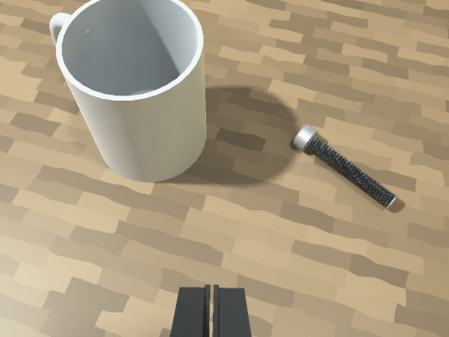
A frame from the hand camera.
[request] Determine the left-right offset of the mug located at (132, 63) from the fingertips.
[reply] 6.1 cm left
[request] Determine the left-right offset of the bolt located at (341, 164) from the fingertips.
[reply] 8.8 cm right
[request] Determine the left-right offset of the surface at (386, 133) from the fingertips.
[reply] 13.1 cm right
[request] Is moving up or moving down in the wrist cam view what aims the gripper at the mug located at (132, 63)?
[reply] up
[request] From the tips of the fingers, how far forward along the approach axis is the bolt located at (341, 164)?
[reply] 18.6 cm
